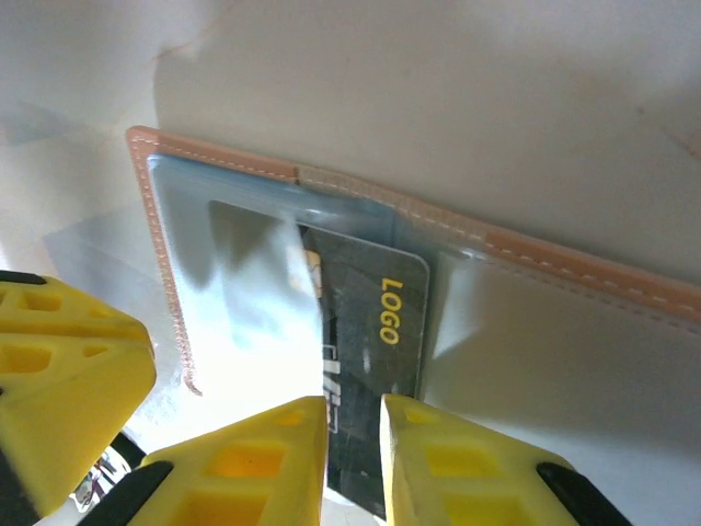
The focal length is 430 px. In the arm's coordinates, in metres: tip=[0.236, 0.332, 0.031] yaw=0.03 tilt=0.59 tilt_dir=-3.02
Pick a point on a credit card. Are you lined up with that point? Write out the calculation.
Credit card: at (370, 287)
Going straight down, the gripper lands at: (380, 385)
Offset right in the image: about -0.005 m
Offset up in the image: about 0.024 m
Image right, in the arm's axes = (cos(yaw), sin(yaw)) = (cos(0.03), sin(0.03)) = (1.000, 0.030)
Image up, in the arm's axes = (-sin(yaw), cos(yaw)) = (-0.030, 1.000)
Move = offset right * image right + offset up * image up = -0.005 * (1.000, 0.030) + 0.024 * (-0.030, 1.000) = (-0.006, 0.024) m
Goal = tip + move = (0.236, 0.332) + (-0.006, 0.024) = (0.230, 0.356) m
Length of the move = sqrt((-0.006)^2 + 0.024^2) = 0.025 m
Lined up (within 0.02 m)? 0.025 >= 0.02, so no
